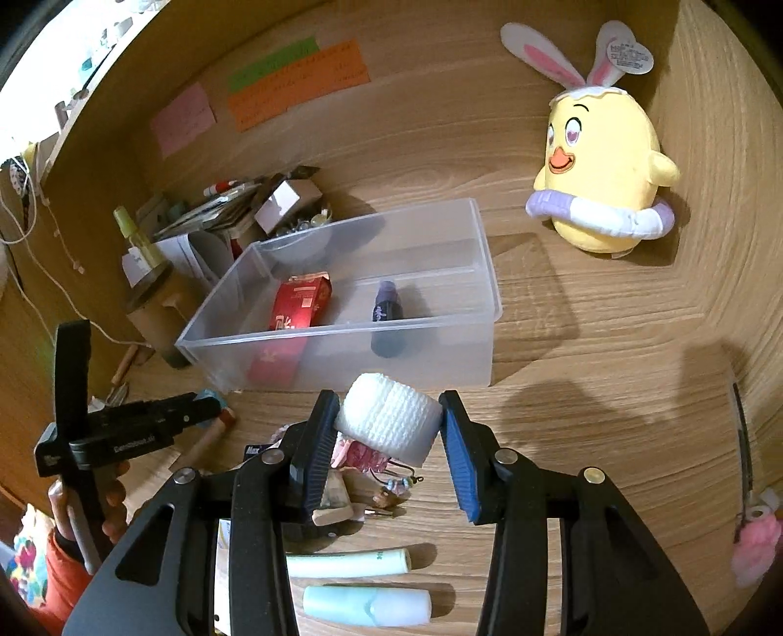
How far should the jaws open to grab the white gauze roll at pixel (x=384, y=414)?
3.4 centimetres
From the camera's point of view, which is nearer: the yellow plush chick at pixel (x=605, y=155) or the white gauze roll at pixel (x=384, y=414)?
the white gauze roll
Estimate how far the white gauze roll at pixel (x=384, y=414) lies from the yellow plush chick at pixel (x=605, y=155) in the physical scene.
26.5 centimetres
